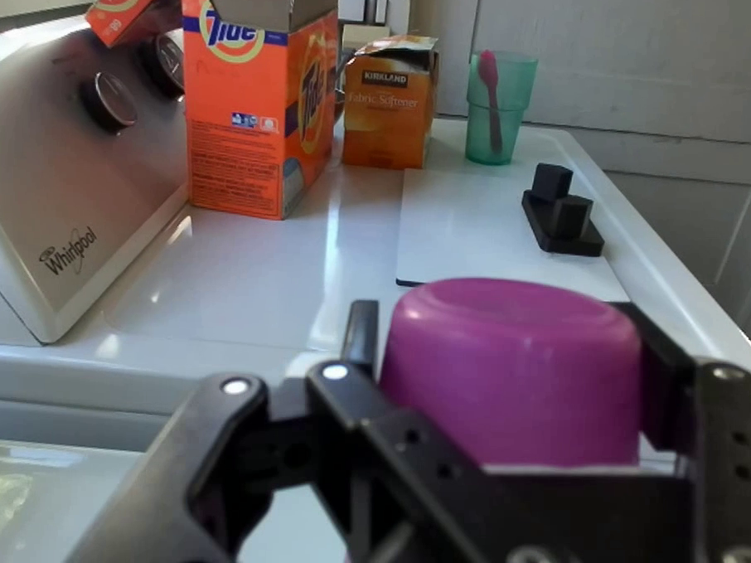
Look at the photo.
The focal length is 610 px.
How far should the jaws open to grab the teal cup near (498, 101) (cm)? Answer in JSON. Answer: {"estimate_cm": 7.5}
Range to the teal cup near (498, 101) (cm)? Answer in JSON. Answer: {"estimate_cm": 80.7}
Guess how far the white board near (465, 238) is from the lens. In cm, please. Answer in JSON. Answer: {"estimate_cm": 60.6}
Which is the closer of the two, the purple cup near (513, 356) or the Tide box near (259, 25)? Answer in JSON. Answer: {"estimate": "purple cup"}
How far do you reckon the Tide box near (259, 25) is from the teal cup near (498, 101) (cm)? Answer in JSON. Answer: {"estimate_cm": 38.3}
